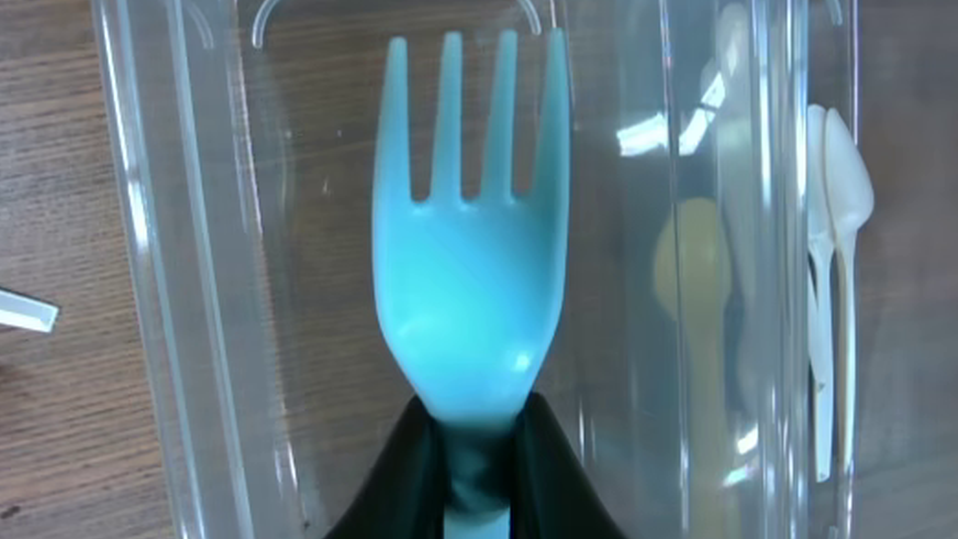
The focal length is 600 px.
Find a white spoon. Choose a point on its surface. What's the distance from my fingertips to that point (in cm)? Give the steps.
Where the fingertips would meet: at (477, 423), depth ~ 9.5 cm
White spoon: at (821, 246), depth ~ 25.9 cm
Forward = object depth - fingertip depth = 25.9 - 9.5 = 16.4 cm
Right of the fingertips ~ 14.8 cm
Down from the fingertips ~ -1.9 cm
Total distance = sqrt(forward**2 + right**2 + down**2) = sqrt(16.4**2 + 14.8**2 + (-1.9)**2) = 22.2 cm
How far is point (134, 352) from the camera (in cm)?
20.0
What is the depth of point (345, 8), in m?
0.20
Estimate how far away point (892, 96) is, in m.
0.27
